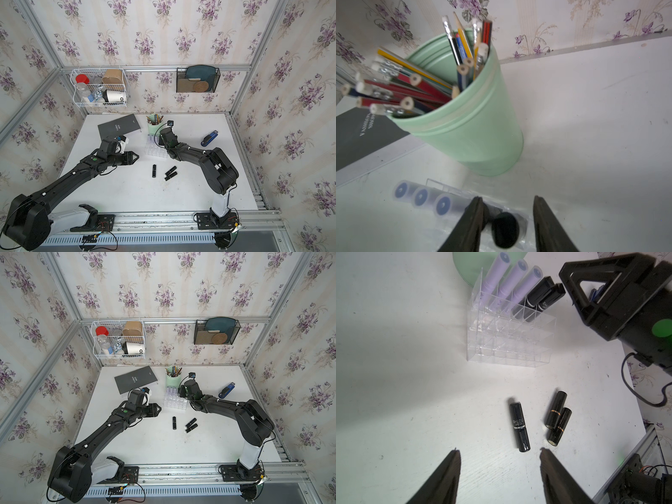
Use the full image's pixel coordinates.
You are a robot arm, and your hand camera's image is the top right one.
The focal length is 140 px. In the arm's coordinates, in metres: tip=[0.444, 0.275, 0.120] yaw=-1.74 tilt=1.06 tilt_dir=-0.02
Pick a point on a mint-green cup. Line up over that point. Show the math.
Mint-green cup: pixel (476, 128)
Going straight down, the gripper lands at: (528, 214)
Error right in the image ≈ -0.024 m
Error up in the image ≈ 0.054 m
Image right, in the arm's axes = (cos(yaw), sin(yaw)) = (cos(-1.74), sin(-1.74)) = (-0.168, -0.986)
Image up, in the arm's axes = (-sin(yaw), cos(yaw)) = (0.986, -0.168)
Move = error right * image right + error up * image up = -0.024 * (-0.168, -0.986) + 0.054 * (0.986, -0.168) = (0.057, 0.015) m
Target = tip + move = (0.444, 0.275) + (0.057, 0.015) = (0.501, 0.290) m
Distance to move = sqrt(0.057^2 + 0.015^2) = 0.059 m
Lined up already (within 0.02 m)? 0.059 >= 0.02, so no
